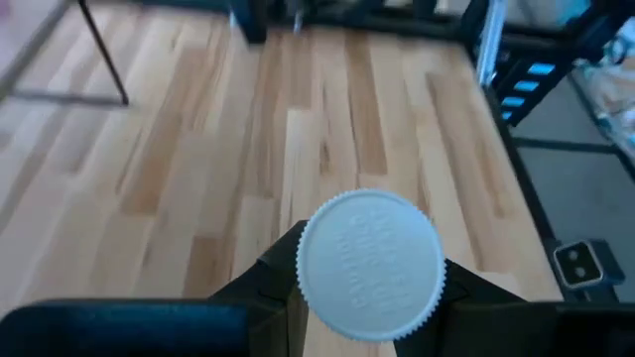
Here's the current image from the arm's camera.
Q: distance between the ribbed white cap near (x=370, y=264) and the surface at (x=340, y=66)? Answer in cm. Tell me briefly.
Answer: approx 49.4 cm
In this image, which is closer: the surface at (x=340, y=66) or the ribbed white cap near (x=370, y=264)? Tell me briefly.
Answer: It looks like the ribbed white cap near (x=370, y=264) is nearer.
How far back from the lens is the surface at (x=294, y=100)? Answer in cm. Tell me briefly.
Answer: Approximately 45.6 cm.
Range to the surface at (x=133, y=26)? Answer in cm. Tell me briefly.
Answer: That's 49.3 cm.
